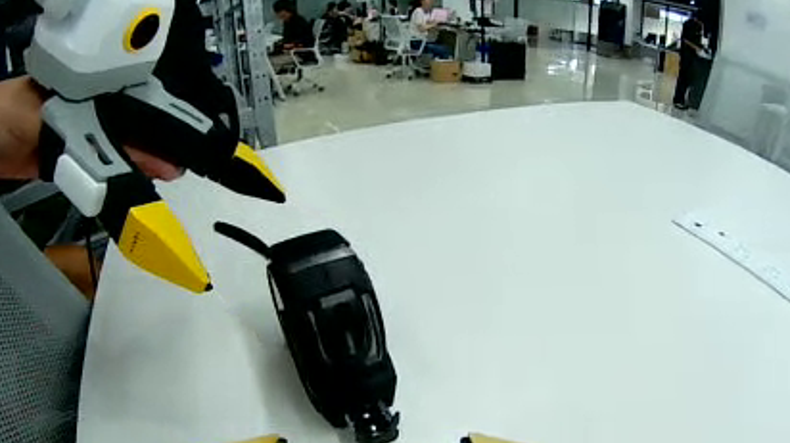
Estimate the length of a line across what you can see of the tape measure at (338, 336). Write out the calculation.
Real size ≈ 11.7 cm
Opposite edges: (286, 240), (395, 438)
Size in pixels = sqrt((395 - 286)^2 + (438 - 240)^2) = 226 px
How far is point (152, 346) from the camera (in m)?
0.263
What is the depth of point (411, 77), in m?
4.572
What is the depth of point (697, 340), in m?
0.225
